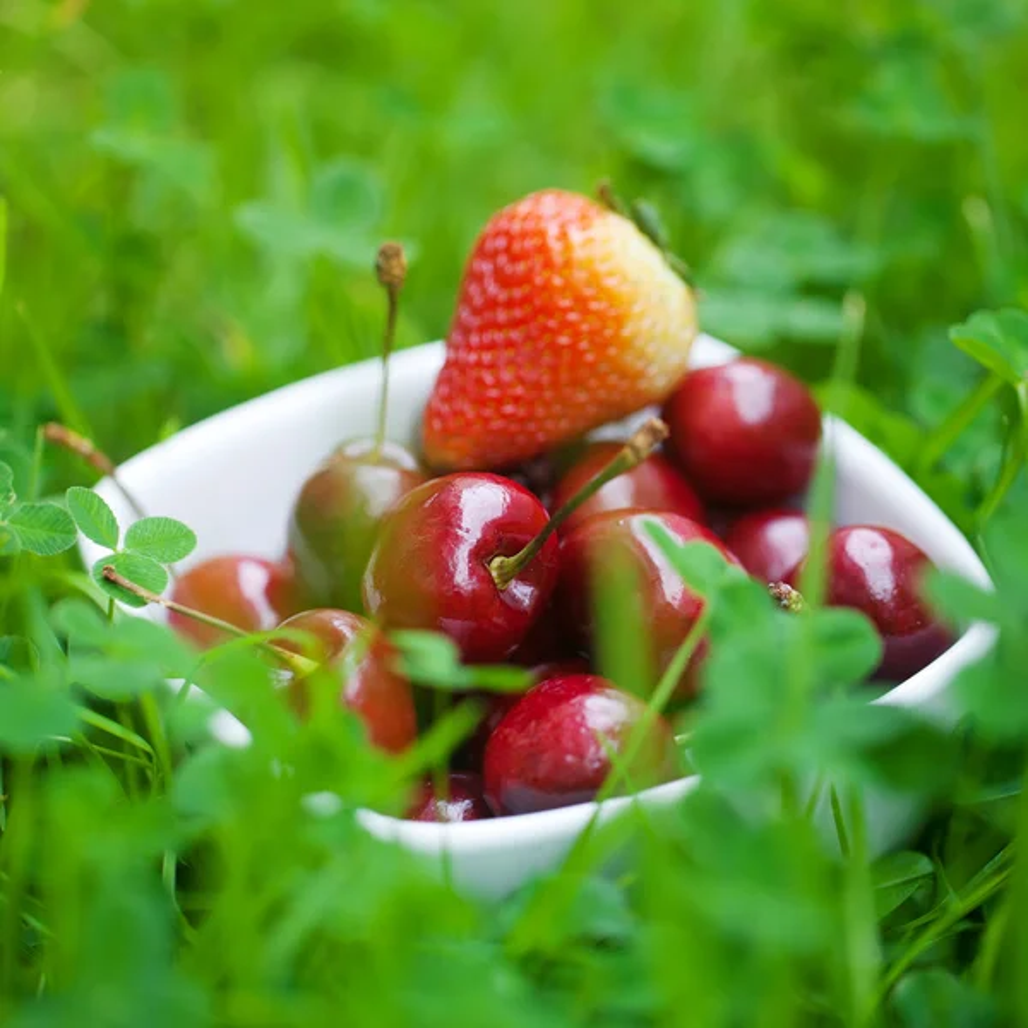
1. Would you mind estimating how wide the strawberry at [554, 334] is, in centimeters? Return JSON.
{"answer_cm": 3.0}
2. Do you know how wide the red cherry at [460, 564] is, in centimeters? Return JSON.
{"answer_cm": 2.4}
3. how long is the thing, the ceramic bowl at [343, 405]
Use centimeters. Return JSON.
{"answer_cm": 11.7}
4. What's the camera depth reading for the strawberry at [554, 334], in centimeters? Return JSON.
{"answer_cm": 29.1}
